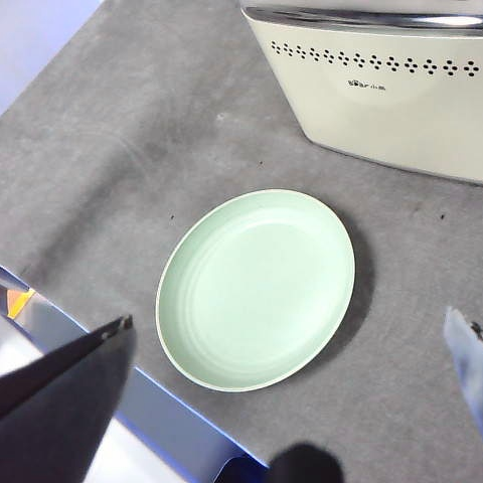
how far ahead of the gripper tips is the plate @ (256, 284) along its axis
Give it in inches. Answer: 11.0 in
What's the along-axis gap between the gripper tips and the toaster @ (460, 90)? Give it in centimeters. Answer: 20.8 cm
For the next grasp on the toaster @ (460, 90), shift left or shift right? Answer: right
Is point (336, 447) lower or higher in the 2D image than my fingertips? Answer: lower
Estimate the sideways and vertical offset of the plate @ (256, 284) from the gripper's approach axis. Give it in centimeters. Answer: 3.9 cm left; 12.6 cm down
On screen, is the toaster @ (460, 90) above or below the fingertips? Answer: above
